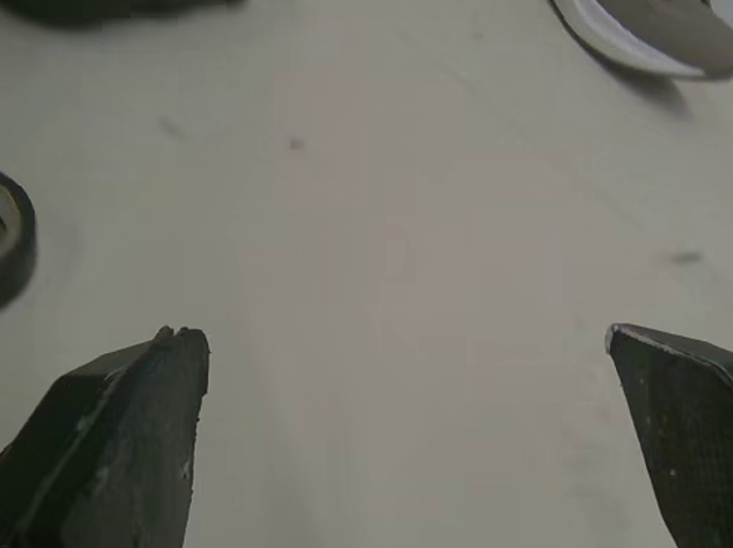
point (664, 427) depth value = 84 mm
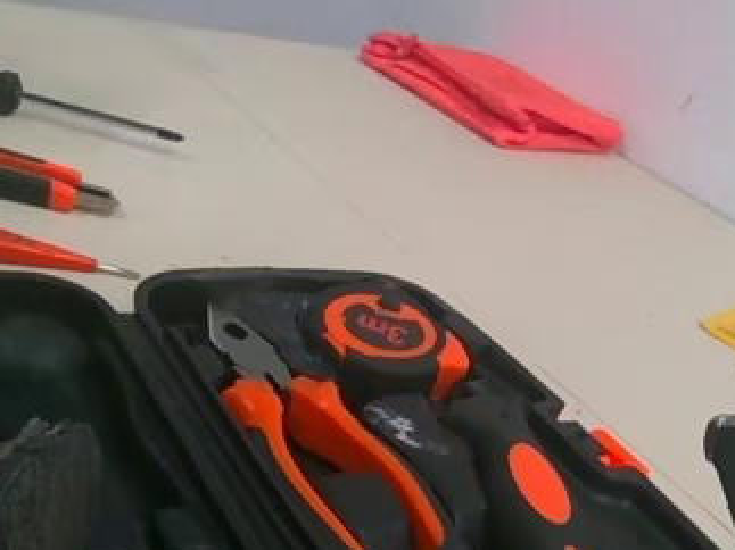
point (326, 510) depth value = 255 mm
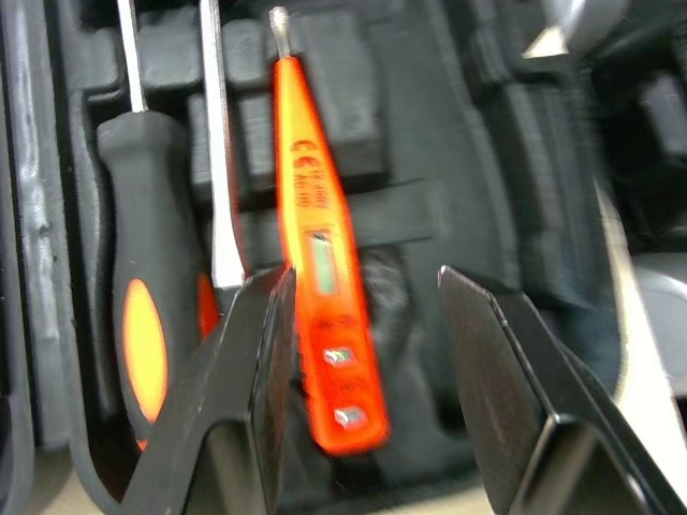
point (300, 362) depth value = 115 mm
